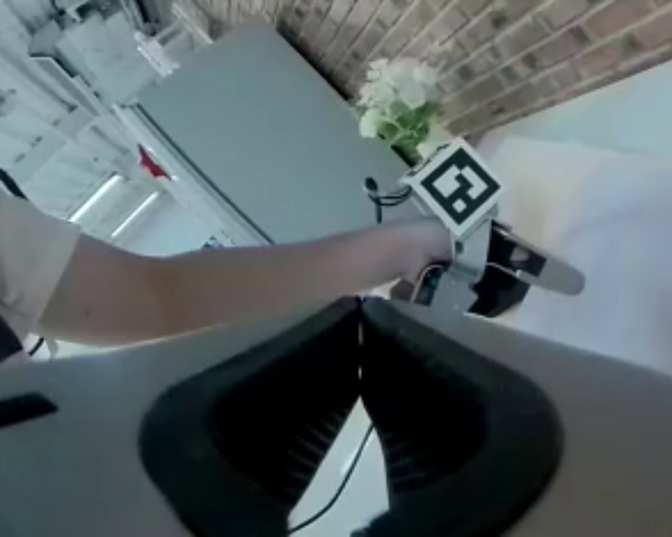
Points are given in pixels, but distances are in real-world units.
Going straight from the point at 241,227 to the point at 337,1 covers 2 feet.
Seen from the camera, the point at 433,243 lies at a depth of 1 foot.
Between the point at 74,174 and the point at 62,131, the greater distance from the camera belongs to the point at 74,174.
